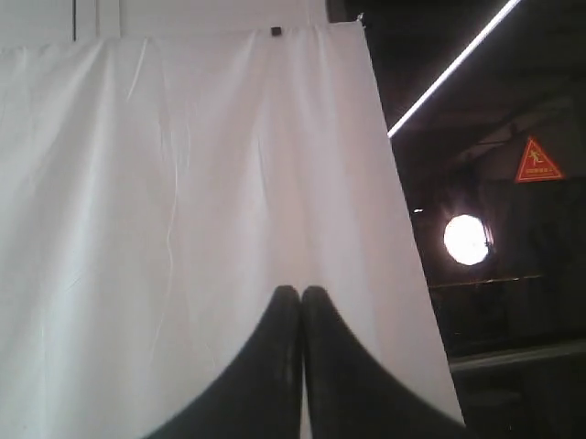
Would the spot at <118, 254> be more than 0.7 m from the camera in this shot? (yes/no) no
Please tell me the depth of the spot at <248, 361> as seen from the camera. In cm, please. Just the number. 8.0
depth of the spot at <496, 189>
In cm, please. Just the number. 128.8
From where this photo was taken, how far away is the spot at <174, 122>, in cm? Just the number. 60.1
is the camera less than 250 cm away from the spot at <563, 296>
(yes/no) yes
